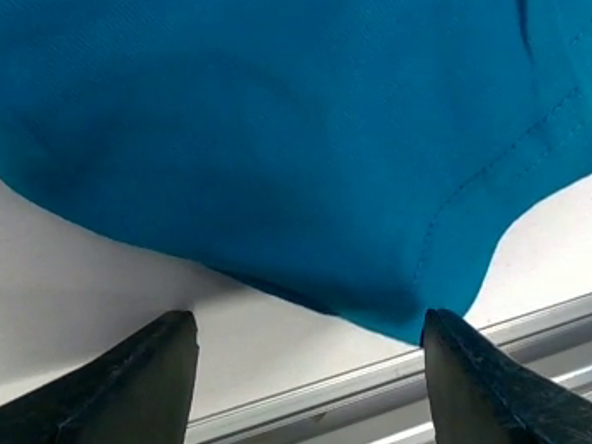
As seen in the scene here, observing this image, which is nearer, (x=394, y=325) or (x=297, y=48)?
(x=297, y=48)

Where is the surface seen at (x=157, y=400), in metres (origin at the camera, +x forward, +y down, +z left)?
(0.119, 0.032, 0.024)

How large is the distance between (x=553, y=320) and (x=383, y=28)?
132mm

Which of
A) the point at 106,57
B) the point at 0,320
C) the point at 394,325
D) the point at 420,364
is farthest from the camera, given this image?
the point at 420,364

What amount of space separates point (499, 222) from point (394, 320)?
35 millimetres

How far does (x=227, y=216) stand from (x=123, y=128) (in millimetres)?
28

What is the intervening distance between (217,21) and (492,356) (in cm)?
7.0

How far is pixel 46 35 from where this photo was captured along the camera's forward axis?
101 millimetres

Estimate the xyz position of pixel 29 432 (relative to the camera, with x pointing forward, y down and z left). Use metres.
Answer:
(0.082, 0.026, 0.032)

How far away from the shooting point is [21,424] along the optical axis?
8.5cm

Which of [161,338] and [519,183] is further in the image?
[519,183]

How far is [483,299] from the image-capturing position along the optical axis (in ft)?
0.598

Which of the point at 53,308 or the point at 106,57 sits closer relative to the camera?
the point at 106,57

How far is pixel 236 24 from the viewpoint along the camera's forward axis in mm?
110

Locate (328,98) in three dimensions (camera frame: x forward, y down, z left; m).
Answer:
(0.124, -0.023, -0.006)

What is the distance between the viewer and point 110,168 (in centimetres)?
11.9

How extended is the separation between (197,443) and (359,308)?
69 millimetres

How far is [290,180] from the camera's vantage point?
0.432ft

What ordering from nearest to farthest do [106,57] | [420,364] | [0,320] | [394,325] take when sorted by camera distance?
[106,57] → [0,320] → [394,325] → [420,364]

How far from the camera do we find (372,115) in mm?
129

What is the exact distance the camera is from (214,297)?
14.9 cm

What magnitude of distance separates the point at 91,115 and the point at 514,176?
93mm

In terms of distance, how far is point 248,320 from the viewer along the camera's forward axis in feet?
0.515
